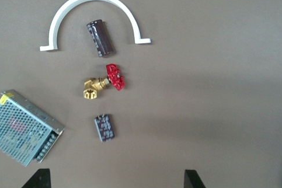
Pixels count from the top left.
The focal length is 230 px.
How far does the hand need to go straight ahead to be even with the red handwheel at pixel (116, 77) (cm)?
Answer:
23.8 cm or so.
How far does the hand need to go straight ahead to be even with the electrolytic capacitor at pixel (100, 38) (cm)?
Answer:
24.4 cm or so.
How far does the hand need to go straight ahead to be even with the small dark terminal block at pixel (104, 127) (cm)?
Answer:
26.6 cm or so.
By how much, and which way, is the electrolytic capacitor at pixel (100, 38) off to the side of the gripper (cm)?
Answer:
4.5 cm left, approximately.
